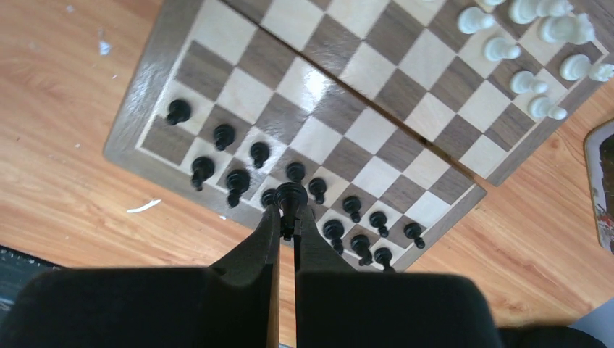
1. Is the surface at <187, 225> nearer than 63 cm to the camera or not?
Yes
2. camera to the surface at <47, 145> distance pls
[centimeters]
25 cm
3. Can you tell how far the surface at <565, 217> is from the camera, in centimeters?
33 cm
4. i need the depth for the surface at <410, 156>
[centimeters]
25 cm
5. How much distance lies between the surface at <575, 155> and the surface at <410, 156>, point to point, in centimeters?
18 cm
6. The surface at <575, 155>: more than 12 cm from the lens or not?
Yes
